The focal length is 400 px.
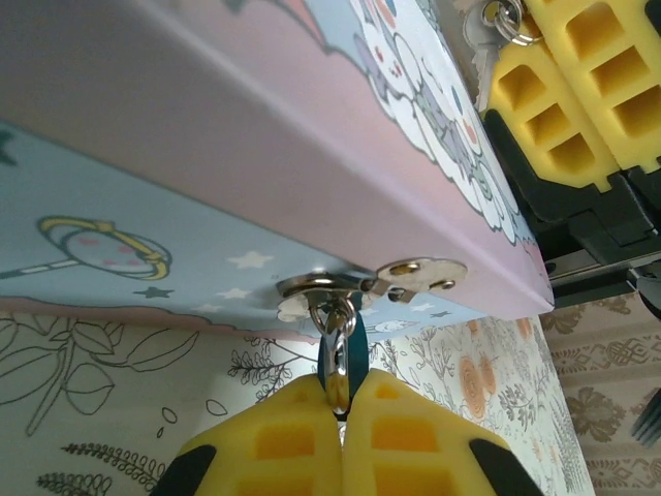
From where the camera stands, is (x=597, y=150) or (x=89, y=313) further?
(x=597, y=150)

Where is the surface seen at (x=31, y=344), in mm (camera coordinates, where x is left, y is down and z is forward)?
(56, 18, 74)

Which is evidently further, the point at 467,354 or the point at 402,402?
the point at 467,354

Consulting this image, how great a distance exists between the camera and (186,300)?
0.075 meters

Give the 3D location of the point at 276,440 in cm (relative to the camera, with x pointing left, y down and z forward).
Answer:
(1.0, 3.4, 7.1)

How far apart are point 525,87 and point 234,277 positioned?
97 millimetres

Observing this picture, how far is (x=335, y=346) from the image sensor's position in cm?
7.4

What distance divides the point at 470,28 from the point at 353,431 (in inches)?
4.10

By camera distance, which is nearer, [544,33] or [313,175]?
[313,175]

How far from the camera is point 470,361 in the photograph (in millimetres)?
268

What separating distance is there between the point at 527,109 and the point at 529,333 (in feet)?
1.358

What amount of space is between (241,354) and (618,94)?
11.7 cm

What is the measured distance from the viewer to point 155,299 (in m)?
0.074

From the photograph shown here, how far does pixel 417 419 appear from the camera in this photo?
0.071 m

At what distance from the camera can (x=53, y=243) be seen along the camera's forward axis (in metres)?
0.051

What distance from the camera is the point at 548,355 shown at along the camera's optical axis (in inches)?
20.27

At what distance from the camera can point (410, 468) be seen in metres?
0.058
